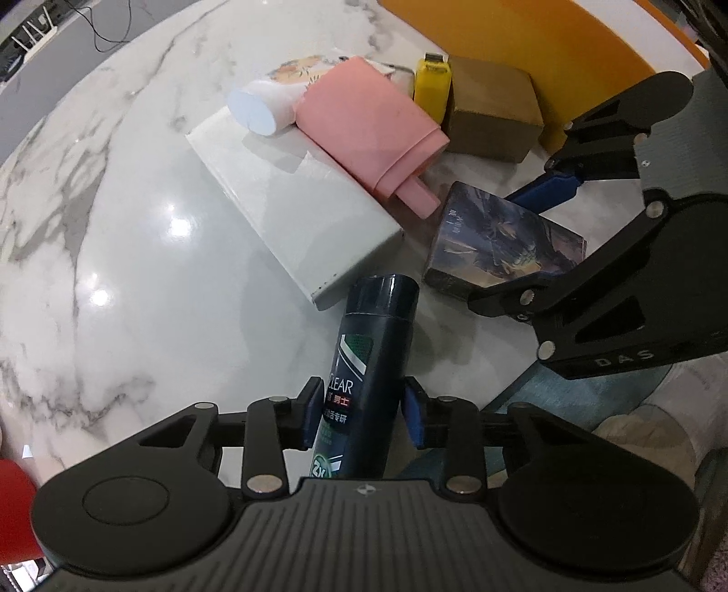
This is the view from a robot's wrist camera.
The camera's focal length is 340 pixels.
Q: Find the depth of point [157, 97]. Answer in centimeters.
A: 22.8 cm or so.
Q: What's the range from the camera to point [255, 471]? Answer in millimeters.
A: Estimated at 65 mm.
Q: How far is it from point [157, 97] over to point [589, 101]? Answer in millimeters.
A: ~348 mm
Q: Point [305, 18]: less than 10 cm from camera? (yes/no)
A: no
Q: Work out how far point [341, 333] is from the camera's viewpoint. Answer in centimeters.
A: Approximately 14.5 cm.
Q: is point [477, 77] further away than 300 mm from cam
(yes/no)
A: no
